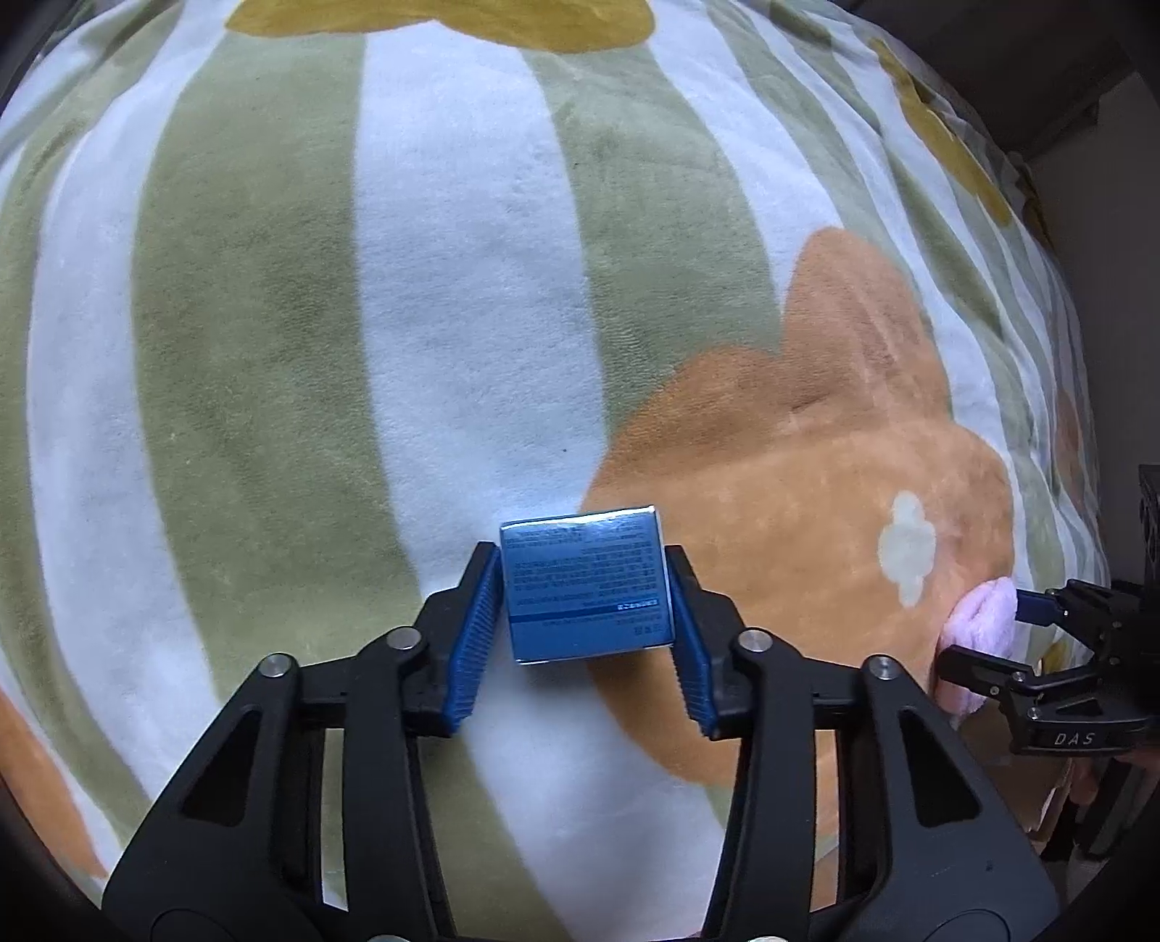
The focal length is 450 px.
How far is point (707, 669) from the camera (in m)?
0.077
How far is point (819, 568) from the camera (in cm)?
14.0
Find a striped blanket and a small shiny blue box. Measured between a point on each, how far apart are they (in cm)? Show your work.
Striped blanket: at (352, 285), depth ≈ 10.7 cm
Small shiny blue box: at (586, 583), depth ≈ 10.3 cm
Difference in the image plane ≈ 10.1 cm
Depth difference = 10.7 - 10.3 = 0.4 cm
Straight-line distance = sqrt(difference in the image plane^2 + depth difference^2) = sqrt(10.1^2 + 0.4^2) = 10.1 cm
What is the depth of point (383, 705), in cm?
6.2
